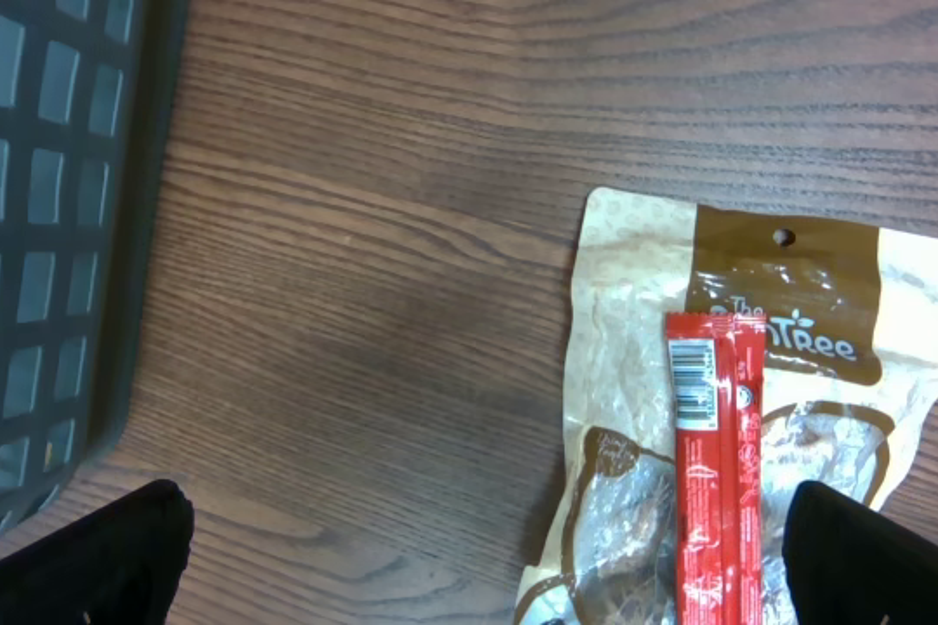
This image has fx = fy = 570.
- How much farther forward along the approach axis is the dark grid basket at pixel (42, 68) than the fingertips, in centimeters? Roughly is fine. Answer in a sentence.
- The axial distance from the jaws to the dark grid basket at pixel (42, 68) is 13 centimeters.
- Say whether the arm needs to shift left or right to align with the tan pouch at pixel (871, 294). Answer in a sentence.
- Measured against the claw, the tan pouch at pixel (871, 294) lies right.
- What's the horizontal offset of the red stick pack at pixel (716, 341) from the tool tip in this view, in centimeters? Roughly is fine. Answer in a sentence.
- The lateral move that lines the hand up with the red stick pack at pixel (716, 341) is 9 centimeters right.
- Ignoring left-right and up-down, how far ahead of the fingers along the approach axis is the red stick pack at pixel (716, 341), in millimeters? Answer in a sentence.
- In the pointing direction, the distance still to close between the jaws and the red stick pack at pixel (716, 341) is 108 millimeters.
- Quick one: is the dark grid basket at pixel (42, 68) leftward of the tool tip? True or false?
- True.
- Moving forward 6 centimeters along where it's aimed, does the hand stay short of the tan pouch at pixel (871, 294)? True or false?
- True.
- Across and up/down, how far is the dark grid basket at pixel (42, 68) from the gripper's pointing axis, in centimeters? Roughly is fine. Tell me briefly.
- You'd move 14 centimeters left and 6 centimeters up.
